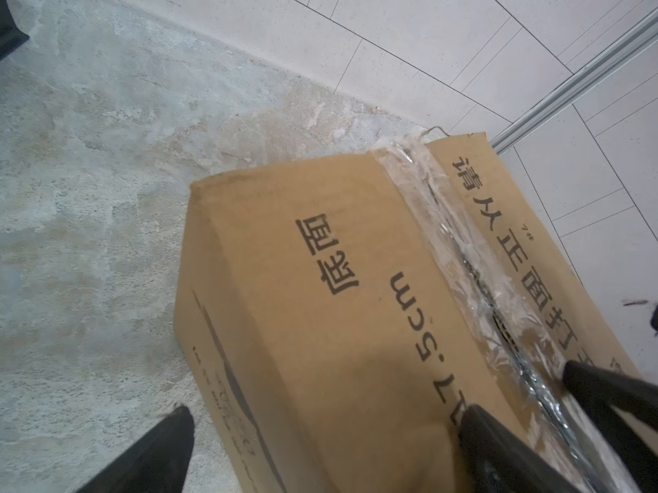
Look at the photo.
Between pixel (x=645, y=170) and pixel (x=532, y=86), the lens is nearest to pixel (x=645, y=170).
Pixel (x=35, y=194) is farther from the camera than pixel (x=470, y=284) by 9 centimeters.
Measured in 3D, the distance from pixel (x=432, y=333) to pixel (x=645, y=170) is 70 centimeters.
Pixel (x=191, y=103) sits 32 centimeters from the camera.
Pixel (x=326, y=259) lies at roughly 9 centimeters from the camera.
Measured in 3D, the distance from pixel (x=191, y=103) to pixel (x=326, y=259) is 32 centimeters.
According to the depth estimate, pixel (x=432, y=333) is 10 centimeters from the camera.
